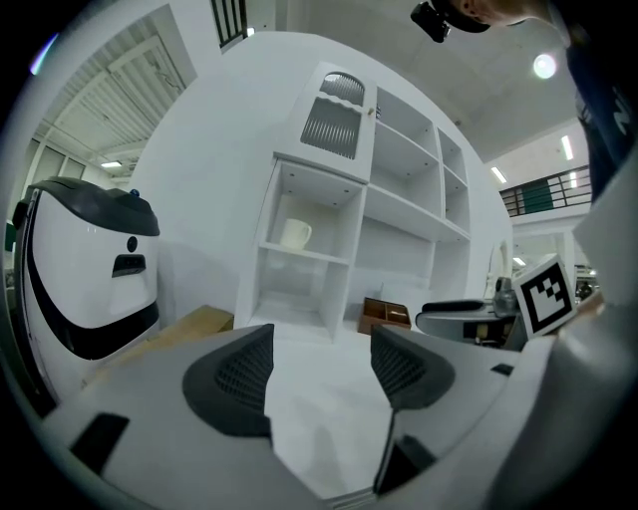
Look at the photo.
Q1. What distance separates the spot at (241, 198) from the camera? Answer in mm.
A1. ~661 millimeters

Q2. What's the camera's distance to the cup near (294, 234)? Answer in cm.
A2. ~45.4 centimeters

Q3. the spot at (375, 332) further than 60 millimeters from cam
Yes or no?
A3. Yes

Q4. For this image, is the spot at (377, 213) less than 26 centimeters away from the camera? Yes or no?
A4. No

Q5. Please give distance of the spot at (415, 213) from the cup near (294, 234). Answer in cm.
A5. ~47.6 centimeters

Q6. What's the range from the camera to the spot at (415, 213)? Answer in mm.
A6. ~534 millimeters

